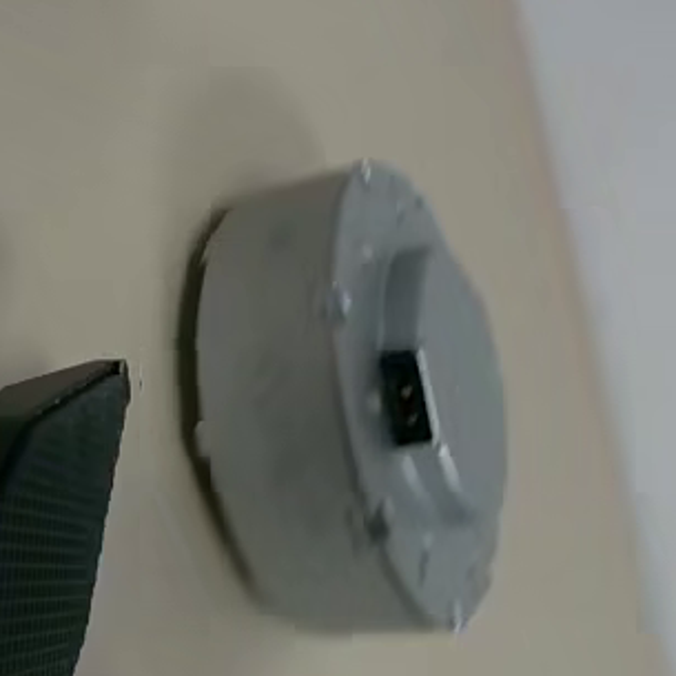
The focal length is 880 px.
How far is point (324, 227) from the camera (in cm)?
15.4
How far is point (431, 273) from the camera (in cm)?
16.5
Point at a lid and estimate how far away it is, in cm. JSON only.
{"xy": [353, 426], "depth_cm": 14.1}
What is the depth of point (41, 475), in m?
0.075
